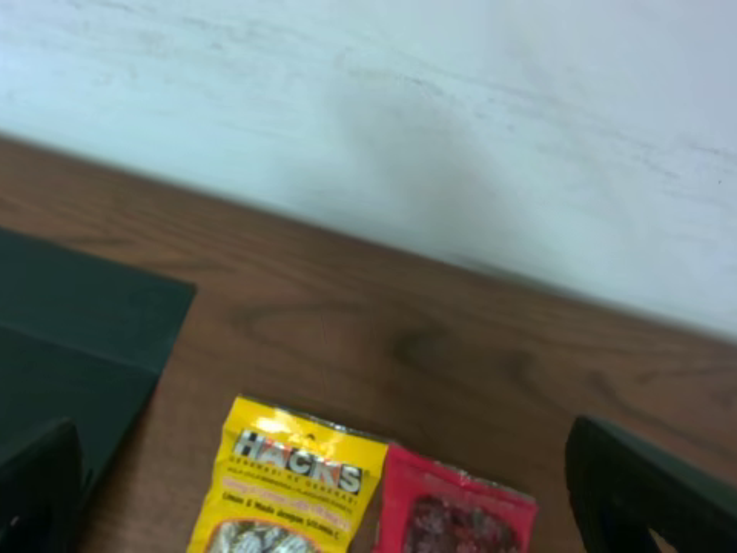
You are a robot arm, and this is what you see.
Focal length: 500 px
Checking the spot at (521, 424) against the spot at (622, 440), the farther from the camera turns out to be the spot at (521, 424).
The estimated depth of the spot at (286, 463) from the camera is 33.1 centimetres.
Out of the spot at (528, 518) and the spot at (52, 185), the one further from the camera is the spot at (52, 185).
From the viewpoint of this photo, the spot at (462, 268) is 46.5 centimetres away.
